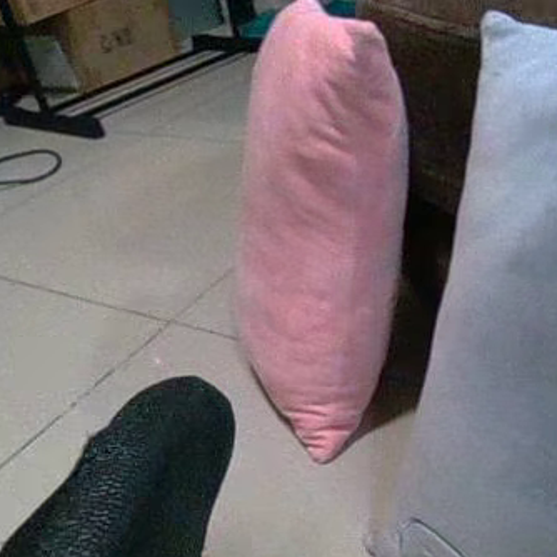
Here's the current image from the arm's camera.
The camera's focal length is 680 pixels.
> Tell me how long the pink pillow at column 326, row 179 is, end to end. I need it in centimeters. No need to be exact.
Around 38 cm, longest side.
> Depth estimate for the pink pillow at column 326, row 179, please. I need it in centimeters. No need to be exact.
Its depth is about 53 cm.
